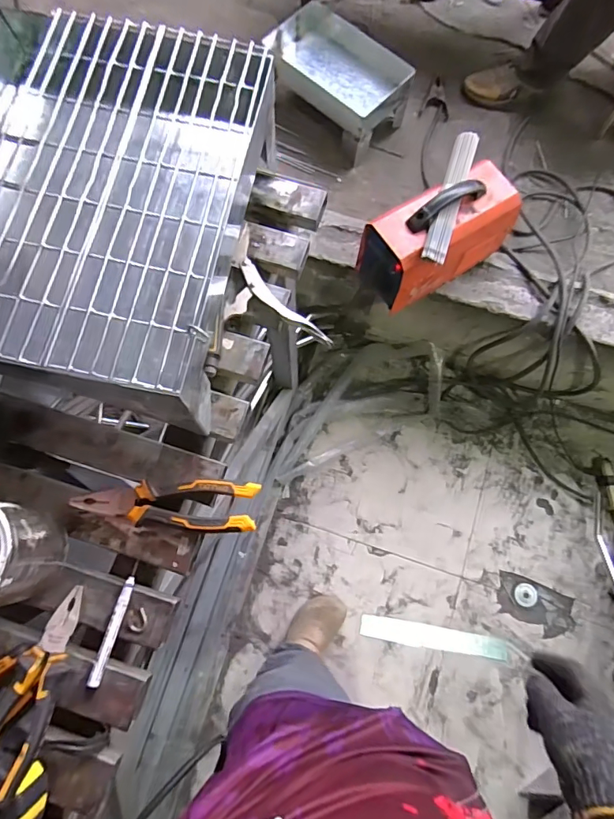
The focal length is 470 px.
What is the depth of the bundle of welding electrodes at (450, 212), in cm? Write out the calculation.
Edge pixels: (470, 132), (431, 261)
Actual size across the line of sight: about 27.1 cm
Size in the image = sqrt((470 - 431)^2 + (261 - 132)^2) = 135 px
Depth = focal length * actual size / size in the image = 470 * 27.1 / 135 = 94.3 cm
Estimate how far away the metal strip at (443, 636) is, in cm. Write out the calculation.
Edge pixels: (359, 626), (508, 650)
Actual size across the line of sight: about 40.8 cm
Size in the image = sqrt((508 - 359)^2 + (650 - 626)^2) = 151 px
Depth = focal length * actual size / size in the image = 470 * 40.8 / 151 = 127.0 cm
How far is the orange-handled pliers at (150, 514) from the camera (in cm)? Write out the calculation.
Edge pixels: (72, 498), (253, 498)
Actual size across the line of sight: about 19.4 cm
Size in the image = 253 - 72 = 181 px
Depth = focal length * actual size / size in the image = 470 * 19.4 / 181 = 50.4 cm
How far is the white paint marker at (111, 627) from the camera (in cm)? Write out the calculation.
Edge pixels: (133, 576), (90, 689)
Actual size across the line of sight: about 12.3 cm
Size in the image = sqrt((133 - 90)^2 + (689 - 576)^2) = 121 px
Depth = focal length * actual size / size in the image = 470 * 12.3 / 121 = 47.8 cm
